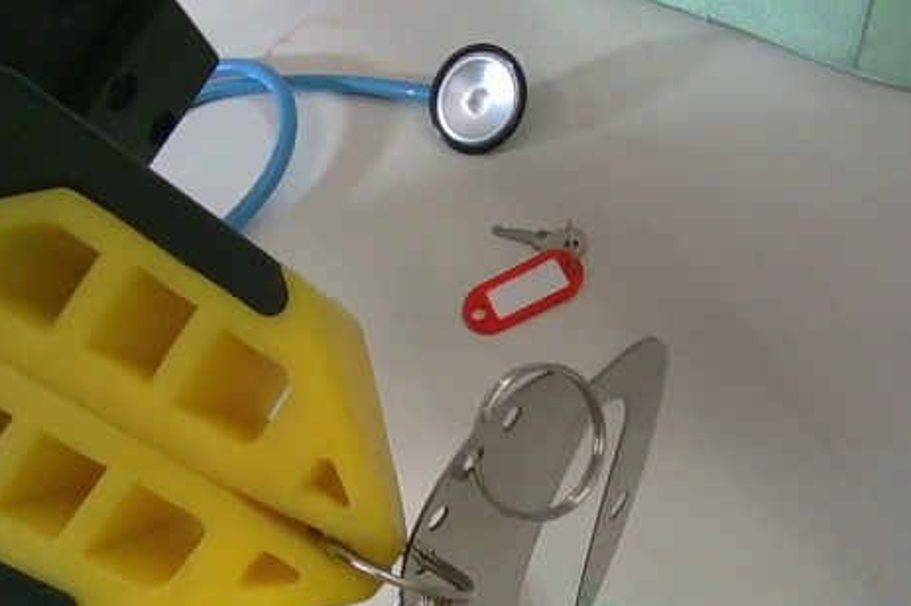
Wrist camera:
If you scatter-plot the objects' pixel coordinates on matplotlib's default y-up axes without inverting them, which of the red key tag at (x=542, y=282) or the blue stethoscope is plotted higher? the red key tag
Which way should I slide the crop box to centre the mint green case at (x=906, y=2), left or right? right
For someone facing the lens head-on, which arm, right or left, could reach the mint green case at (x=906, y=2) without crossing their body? left
